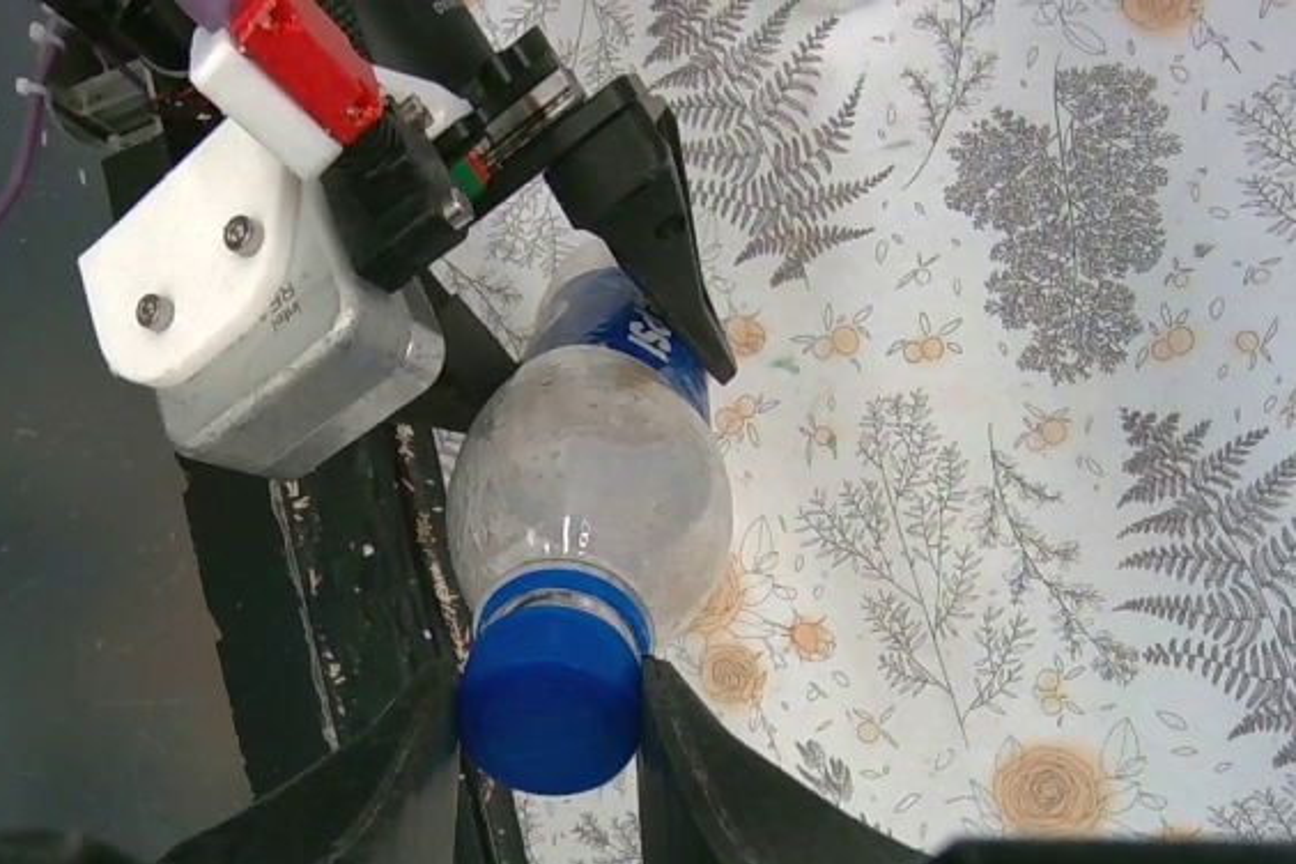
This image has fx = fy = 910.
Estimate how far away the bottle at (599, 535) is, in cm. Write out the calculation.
Actual span ≈ 5.9 cm
Edge pixels: (458, 466), (712, 591)
Span in pixels = √((712 - 458)² + (591 - 466)²) = 283 px
Distance from the camera = focal length · actual span / span in pixels = 910 · 5.9 / 283 = 19.0 cm
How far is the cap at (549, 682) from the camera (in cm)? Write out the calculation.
Actual span ≈ 2.9 cm
Edge pixels: (549, 605), (549, 793)
Span in pixels = 793 - 605 = 188 px
Distance from the camera = focal length · actual span / span in pixels = 910 · 2.9 / 188 = 14.0 cm
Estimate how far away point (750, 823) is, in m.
0.082
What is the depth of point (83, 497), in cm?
49.2
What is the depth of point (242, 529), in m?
0.469
